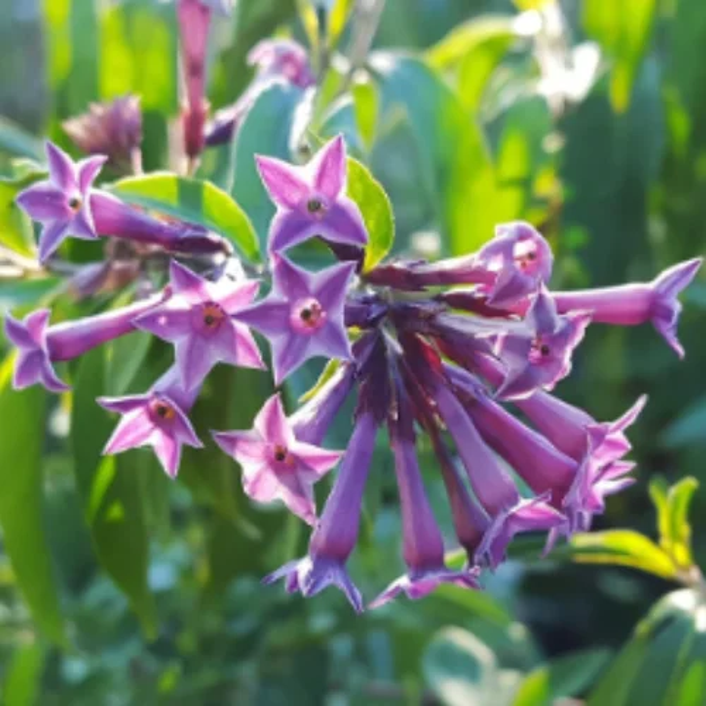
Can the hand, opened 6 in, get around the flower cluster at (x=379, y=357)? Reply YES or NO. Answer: YES
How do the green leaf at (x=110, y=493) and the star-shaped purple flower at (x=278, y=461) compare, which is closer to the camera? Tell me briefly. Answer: Going with the star-shaped purple flower.
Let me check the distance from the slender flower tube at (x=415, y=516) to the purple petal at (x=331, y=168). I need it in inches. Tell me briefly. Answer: It's about 1.6 in.
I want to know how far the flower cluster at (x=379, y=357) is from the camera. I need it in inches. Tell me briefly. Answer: Depth: 7.5 in.
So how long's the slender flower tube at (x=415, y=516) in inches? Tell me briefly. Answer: I'd say 0.9 in.
